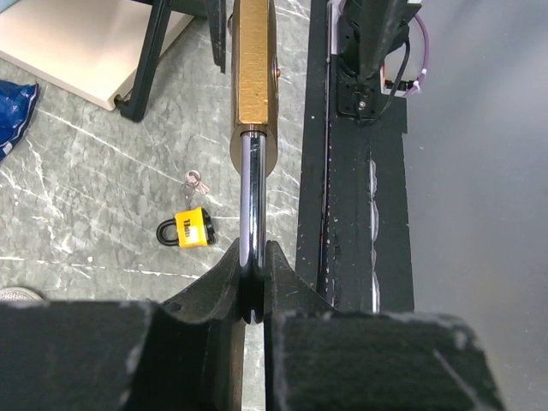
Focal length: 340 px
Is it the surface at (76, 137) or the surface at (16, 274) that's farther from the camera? surface at (76, 137)
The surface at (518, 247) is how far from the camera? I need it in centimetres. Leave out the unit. 47.7
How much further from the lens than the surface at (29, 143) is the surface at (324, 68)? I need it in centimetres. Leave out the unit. 9.8
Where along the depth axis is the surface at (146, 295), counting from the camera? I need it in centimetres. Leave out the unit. 40.3
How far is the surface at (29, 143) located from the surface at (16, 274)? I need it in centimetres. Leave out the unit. 17.5
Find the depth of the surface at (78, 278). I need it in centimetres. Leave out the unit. 40.0
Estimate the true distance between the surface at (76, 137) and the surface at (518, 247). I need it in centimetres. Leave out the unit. 64.2
